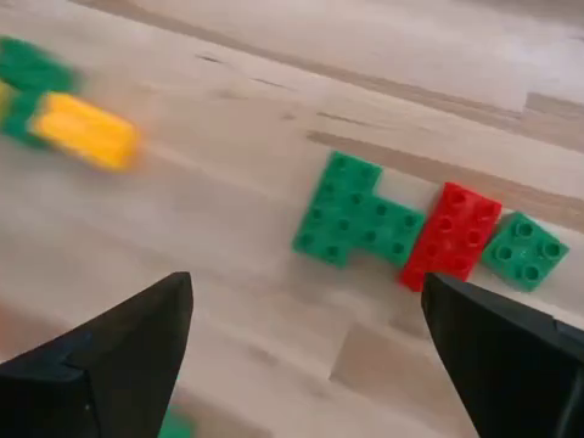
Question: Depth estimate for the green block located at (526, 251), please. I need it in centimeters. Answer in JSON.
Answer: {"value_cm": 21.2}

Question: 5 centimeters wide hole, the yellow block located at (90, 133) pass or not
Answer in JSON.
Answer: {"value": true}

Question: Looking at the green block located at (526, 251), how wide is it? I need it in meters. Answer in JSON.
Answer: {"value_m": 0.033}

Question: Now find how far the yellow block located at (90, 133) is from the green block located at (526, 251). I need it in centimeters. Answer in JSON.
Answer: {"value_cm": 27.8}

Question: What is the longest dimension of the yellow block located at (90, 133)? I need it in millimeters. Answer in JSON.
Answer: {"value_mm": 72}

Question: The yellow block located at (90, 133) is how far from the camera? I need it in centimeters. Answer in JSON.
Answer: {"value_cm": 26.7}

